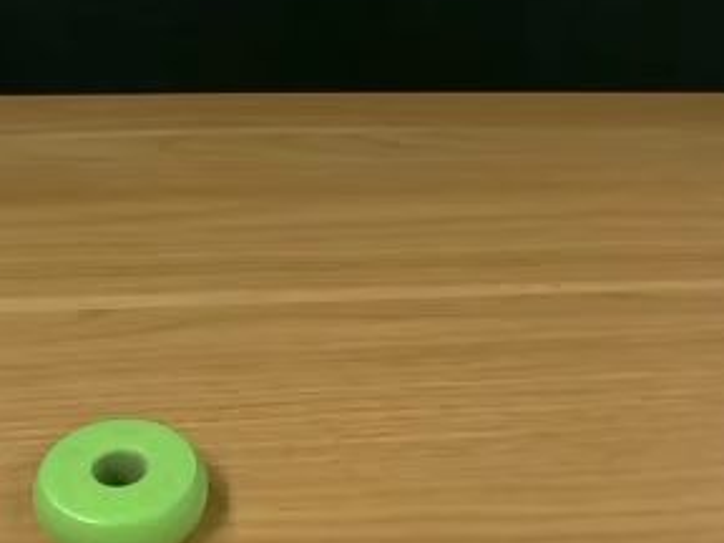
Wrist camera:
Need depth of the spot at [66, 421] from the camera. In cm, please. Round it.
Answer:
Roughly 34cm
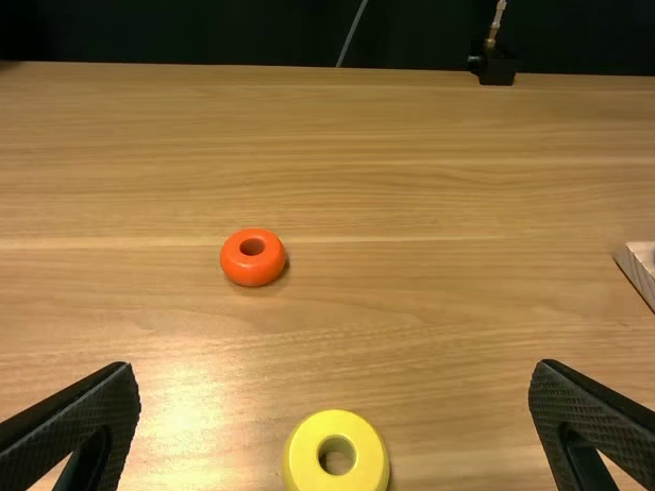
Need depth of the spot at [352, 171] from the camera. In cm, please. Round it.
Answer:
Roughly 38cm
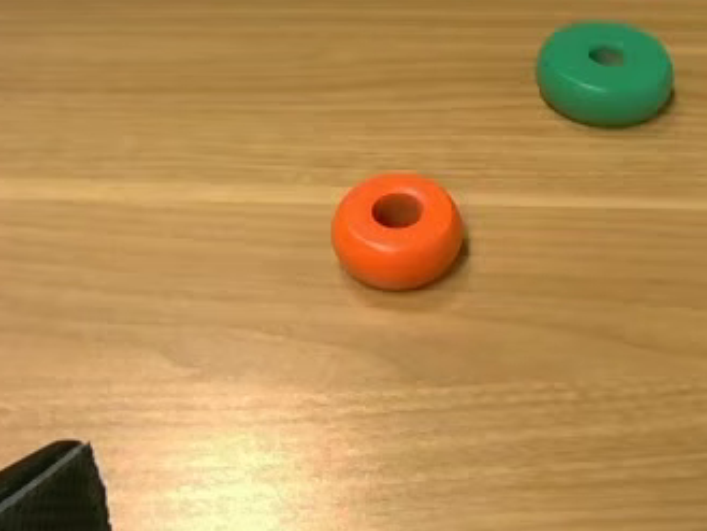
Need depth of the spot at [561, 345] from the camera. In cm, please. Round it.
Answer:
Roughly 26cm
